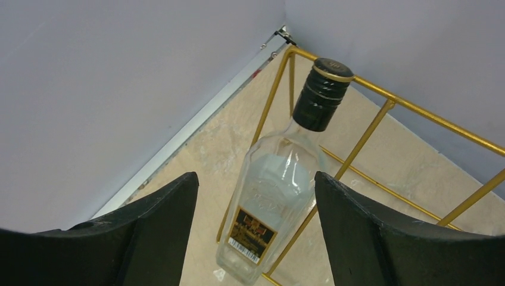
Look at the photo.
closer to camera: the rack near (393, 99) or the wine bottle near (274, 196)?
the rack
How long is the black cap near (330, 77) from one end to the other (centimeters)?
around 4.9 cm
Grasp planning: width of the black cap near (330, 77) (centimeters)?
around 2.7 cm
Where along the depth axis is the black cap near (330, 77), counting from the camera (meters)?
around 0.166 m
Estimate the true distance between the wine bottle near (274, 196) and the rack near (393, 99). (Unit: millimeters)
around 115 mm
